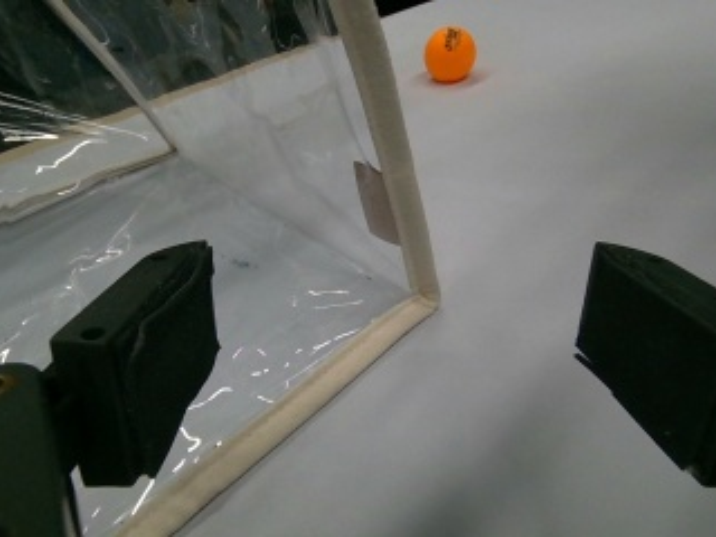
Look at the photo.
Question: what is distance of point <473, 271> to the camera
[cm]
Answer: Its depth is about 20.8 cm.

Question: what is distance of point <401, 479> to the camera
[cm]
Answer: Its depth is about 14.1 cm.

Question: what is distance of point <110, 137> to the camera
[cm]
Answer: Its depth is about 38.7 cm.

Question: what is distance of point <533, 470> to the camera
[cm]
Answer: Its depth is about 13.7 cm.

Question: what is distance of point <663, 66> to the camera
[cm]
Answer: Its depth is about 36.4 cm.

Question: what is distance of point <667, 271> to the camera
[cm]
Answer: Its depth is about 8.5 cm.

